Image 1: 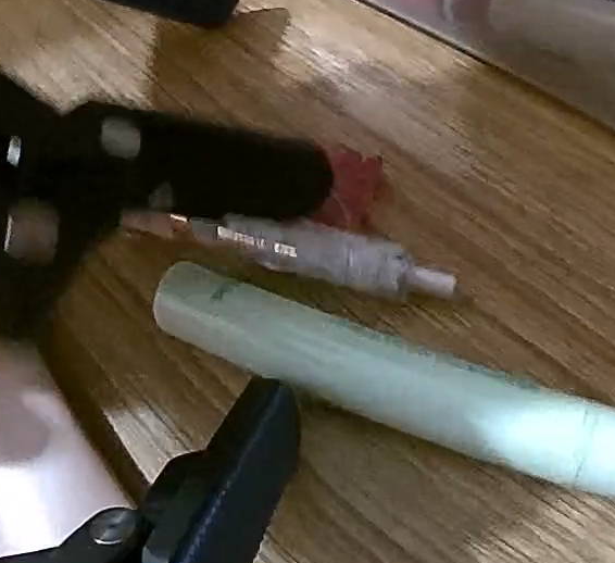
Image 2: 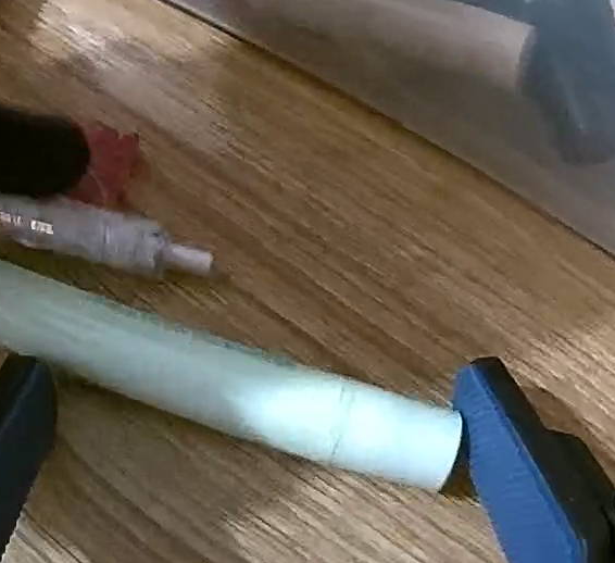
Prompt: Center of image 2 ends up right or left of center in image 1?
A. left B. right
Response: B

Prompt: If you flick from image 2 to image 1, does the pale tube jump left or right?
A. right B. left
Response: A

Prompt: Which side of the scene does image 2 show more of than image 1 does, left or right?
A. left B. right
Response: B

